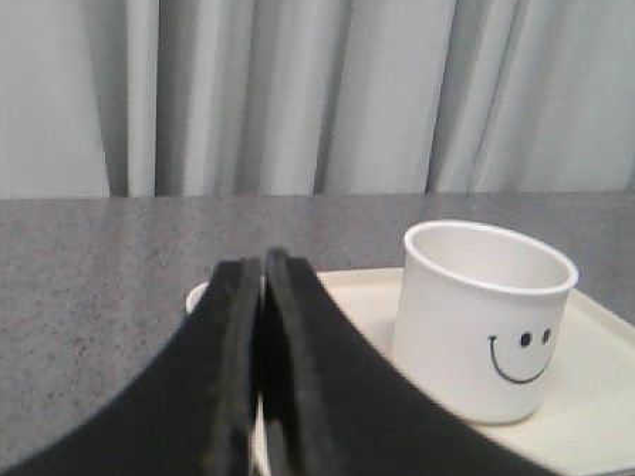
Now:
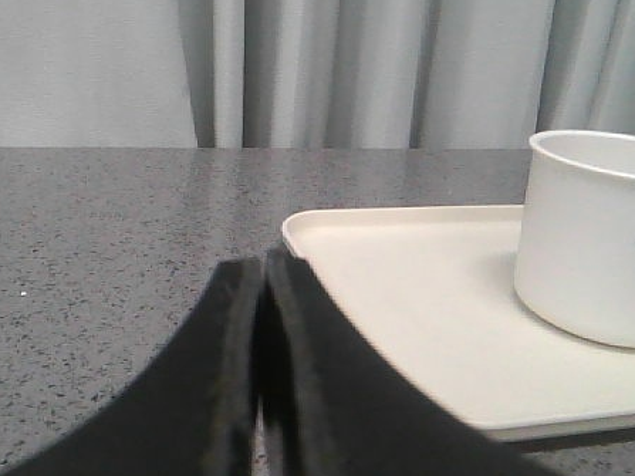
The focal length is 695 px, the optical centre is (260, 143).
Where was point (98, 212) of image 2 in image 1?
[9, 279]
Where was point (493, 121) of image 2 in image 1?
[390, 168]
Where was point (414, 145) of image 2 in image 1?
[317, 191]
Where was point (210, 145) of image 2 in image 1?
[123, 194]
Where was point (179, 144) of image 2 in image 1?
[92, 193]
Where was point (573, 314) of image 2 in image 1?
[436, 394]
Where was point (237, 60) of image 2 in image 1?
[151, 112]
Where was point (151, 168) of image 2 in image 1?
[63, 223]
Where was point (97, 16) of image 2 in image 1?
[11, 71]
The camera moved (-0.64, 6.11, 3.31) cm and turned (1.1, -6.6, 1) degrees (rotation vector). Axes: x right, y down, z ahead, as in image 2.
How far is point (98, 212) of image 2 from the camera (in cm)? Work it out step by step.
Same point in image 1: (9, 279)
Lens distortion: small
Without the rotation = (9, 279) rotated by (-1.1, 6.6, -1) degrees = (98, 292)
Shift in y = 292 - 212 = 80 px
Pixels from centre = 292 - 143 = 149 px
Depth = (focal length * move down - pixels from centre * move ahead) / shift = (695 * 6.11 - 149 * 3.31) / 80 = (4246.45 - 493.19) / 80 = 3753.26 / 80 = 46.9 cm
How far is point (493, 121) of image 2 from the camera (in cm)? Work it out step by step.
Same point in image 1: (390, 168)
Lens distortion: small
Without the rotation = (390, 168) rotated by (-1.1, 6.6, -1) degrees = (476, 179)
Shift in y = 179 - 121 = 58 px
Pixels from centre = 179 - 143 = 36 px
Depth = (focal length * move down - pixels from centre * move ahead) / shift = (695 * 6.11 - 36 * 3.31) / 58 = (4246.45 - 119.16) / 58 = 4127.29 / 58 = 71.2 cm
